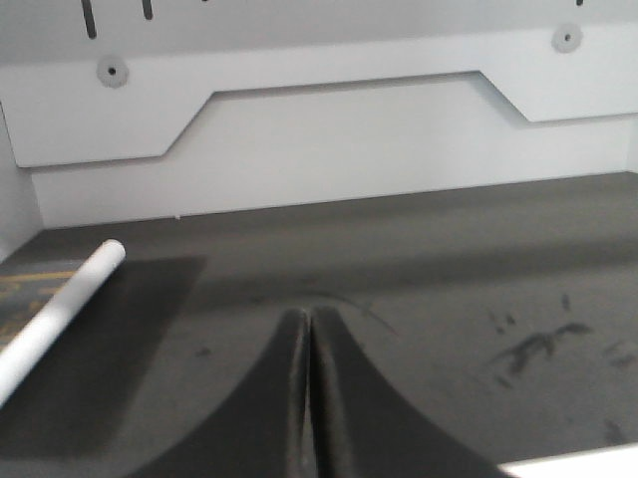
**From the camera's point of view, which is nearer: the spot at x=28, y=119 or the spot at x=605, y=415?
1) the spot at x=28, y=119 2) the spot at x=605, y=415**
2) the spot at x=605, y=415

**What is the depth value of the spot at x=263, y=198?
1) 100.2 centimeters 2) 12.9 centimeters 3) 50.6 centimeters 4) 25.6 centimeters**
1) 100.2 centimeters

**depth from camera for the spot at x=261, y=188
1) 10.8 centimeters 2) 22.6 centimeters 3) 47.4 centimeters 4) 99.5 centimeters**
4) 99.5 centimeters

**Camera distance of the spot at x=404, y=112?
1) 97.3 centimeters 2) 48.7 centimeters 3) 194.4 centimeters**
1) 97.3 centimeters

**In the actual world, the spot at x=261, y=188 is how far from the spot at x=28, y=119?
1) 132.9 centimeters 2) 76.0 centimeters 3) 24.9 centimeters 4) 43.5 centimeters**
4) 43.5 centimeters

